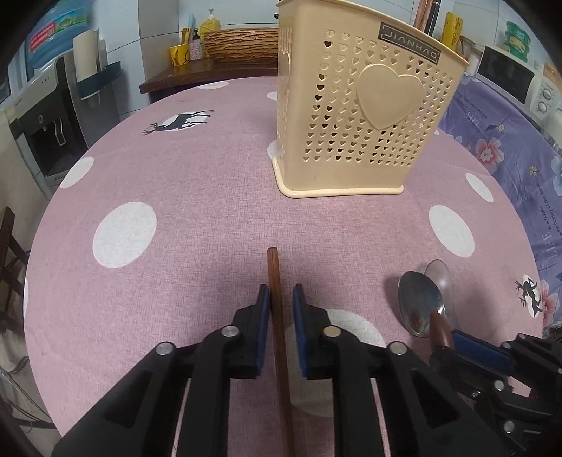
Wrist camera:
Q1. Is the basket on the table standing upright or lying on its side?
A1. The basket is standing upright on its base.

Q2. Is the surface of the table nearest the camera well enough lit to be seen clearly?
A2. Yes, the tabletop is evenly lit and clearly visible.

Q3. i need the depth for the cream heart-pattern basket at (369, 123)
A3. 12.7 cm

Q4. Find the distance between the point at (400, 358) and the camera.
A4. 5.8 cm

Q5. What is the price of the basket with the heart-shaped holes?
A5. The price of the basket cannot be determined from the photo.

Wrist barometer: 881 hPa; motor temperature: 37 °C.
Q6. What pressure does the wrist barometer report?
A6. 881 hPa.

Q7. What is the distance between the camera and the round table at (176, 176)?
A7. 18.9 cm

